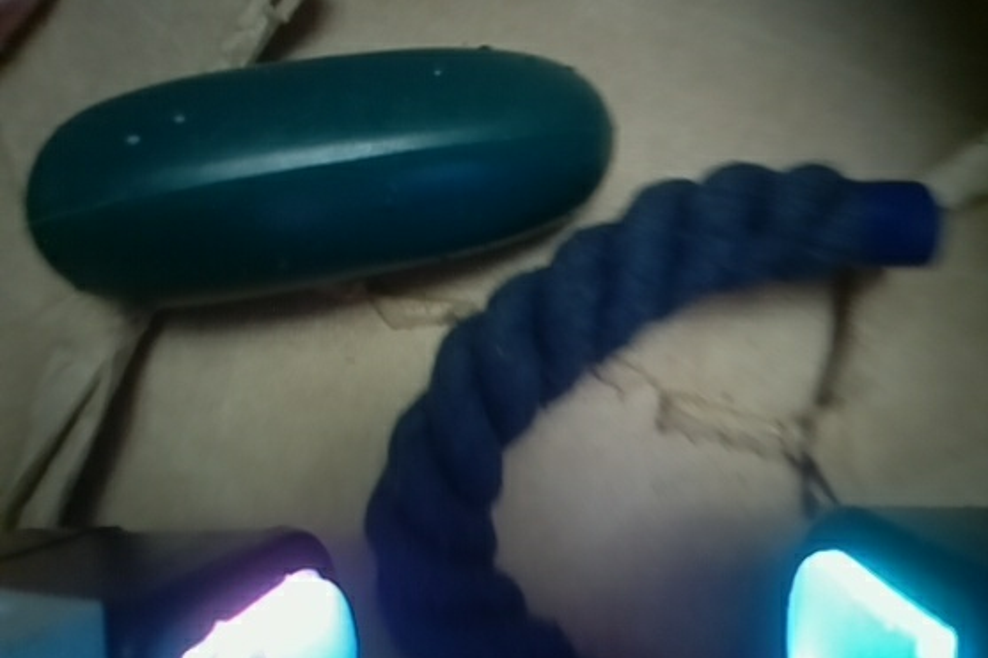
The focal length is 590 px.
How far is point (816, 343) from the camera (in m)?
0.093
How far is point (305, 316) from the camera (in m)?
0.082
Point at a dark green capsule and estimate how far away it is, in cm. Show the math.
Pixel: (320, 169)
Edge pixels: (300, 60), (336, 277)
Size in the image = √((336 − 300)² + (277 − 60)²) = 220 px
True size ≈ 2.5 cm
Distance from the camera = focal length × true size / size in the image = 590 × 2.5 / 220 = 6.7 cm
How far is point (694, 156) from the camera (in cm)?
9.0
